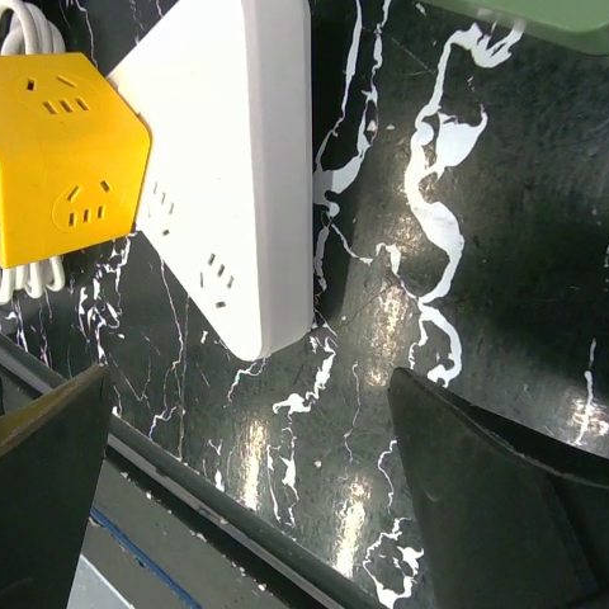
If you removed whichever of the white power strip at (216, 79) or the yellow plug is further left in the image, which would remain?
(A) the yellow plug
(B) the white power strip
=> (B) the white power strip
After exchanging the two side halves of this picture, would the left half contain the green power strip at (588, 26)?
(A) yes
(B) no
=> (A) yes
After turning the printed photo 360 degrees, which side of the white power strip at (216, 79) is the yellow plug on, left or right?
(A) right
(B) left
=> (B) left
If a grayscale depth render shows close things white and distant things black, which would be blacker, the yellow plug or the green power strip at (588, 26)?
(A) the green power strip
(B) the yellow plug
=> (B) the yellow plug
